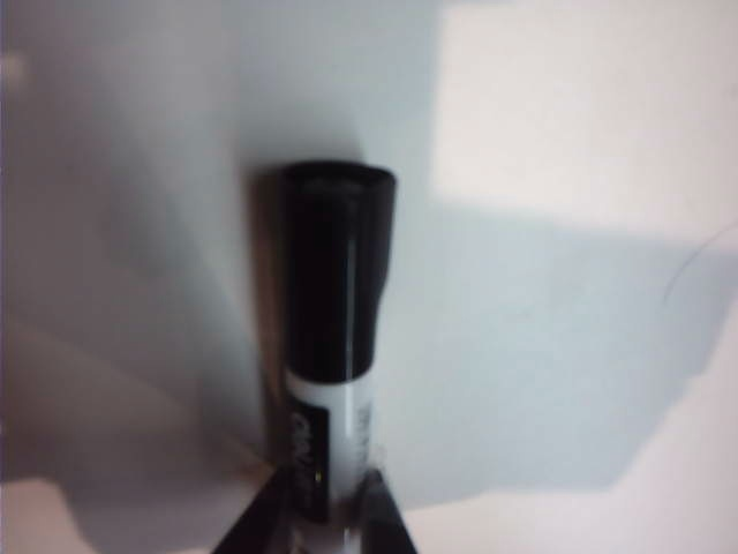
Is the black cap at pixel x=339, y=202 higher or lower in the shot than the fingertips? Higher
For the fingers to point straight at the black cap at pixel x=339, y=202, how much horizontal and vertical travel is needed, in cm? 0.4 centimeters right; 5.5 centimeters up
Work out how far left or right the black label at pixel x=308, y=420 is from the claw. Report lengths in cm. 0.2 centimeters left
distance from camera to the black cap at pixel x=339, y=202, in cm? Approximately 6.8 centimeters
